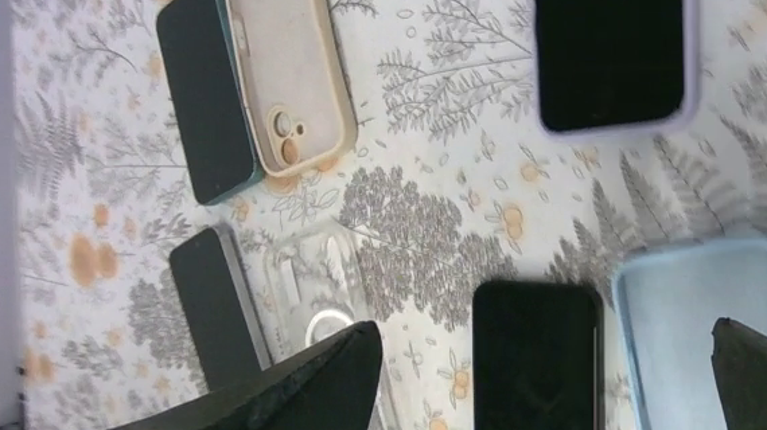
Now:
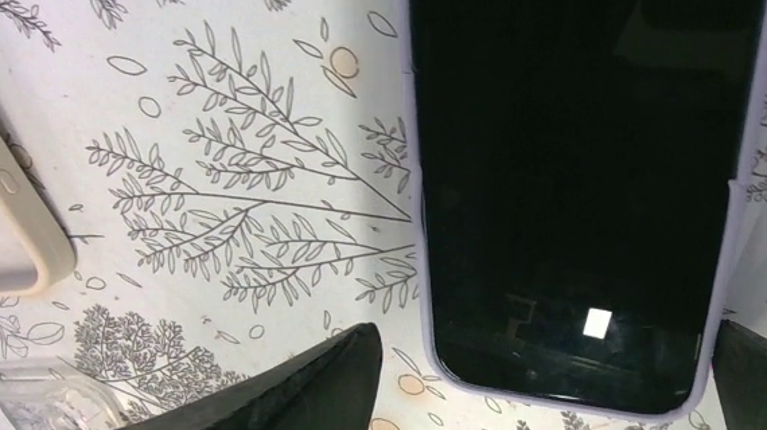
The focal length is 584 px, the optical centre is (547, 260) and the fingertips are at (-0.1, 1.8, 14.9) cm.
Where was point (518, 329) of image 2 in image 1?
[583, 84]
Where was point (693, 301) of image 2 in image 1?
[674, 37]
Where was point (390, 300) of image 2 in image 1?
[520, 112]
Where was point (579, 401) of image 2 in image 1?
[622, 123]
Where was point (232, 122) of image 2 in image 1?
[448, 28]
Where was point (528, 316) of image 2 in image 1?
[588, 75]
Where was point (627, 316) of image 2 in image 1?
[640, 58]
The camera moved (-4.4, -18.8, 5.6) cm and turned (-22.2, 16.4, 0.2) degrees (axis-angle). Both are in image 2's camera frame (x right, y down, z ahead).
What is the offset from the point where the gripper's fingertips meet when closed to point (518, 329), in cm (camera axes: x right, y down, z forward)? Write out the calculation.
Same point in image 1: (583, 84)
Lens distortion: small
Corrected for the turn = (583, 84) rotated by (22.2, -16.4, -0.2) degrees = (398, -224)
Shift in y = -224 - 329 = -553 px
Pixels from centre = -224 - 260 = -484 px
Depth = (focal length * move down - pixels from centre * move ahead) / shift = (584 * (-18.8) - (-484) * 5.6) / (-553) = (-10979.2 - (-2710.4)) / (-553) = -8268.8 / (-553) = 15.0 cm
Right of the camera = (x - centre x) * depth / focal length = (518 - 547) * 15.0 / 584 = -0.7 cm
Down from the camera = (y - centre y) * depth / focal length = (329 - 260) * 15.0 / 584 = 1.8 cm
Offset = (right, down, depth) - fingertips = (-0.7, 1.8, 15.0) - (-0.1, 1.8, 14.9) = (-0.6, 0.0, 0.1) cm
Is that point where the fingertips would close? yes
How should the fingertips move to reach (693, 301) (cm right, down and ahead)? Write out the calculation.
Same point in image 1: (674, 37)
Lens distortion: small
Corrected for the turn = (674, 37) rotated by (22.2, -16.4, -0.2) degrees = (512, -277)
Shift in y = -277 - 301 = -578 px
Pixels from centre = -277 - 260 = -537 px
Depth = (focal length * move down - pixels from centre * move ahead) / shift = (584 * (-18.8) - (-537) * 5.6) / (-578) = (-10979.2 - (-3007.2)) / (-578) = -7972 / (-578) = 13.8 cm
Right of the camera = (x - centre x) * depth / focal length = (693 - 547) * 13.8 / 584 = 3.5 cm
Down from the camera = (y - centre y) * depth / focal length = (301 - 260) * 13.8 / 584 = 1.0 cm
Offset = (right, down, depth) - fingertips = (3.5, 1.0, 13.8) - (-0.1, 1.8, 14.9) = (3.6, -0.8, -1.1) cm
Is that point where the fingertips would close? maybe
